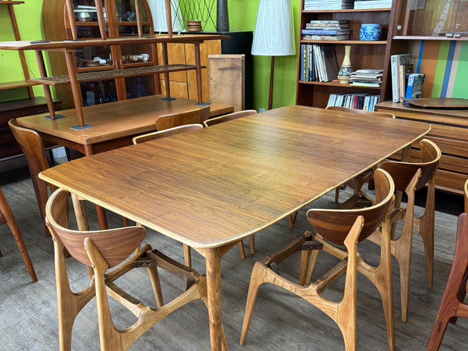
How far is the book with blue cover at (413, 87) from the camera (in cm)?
316.2
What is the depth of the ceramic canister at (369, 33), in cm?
321.7
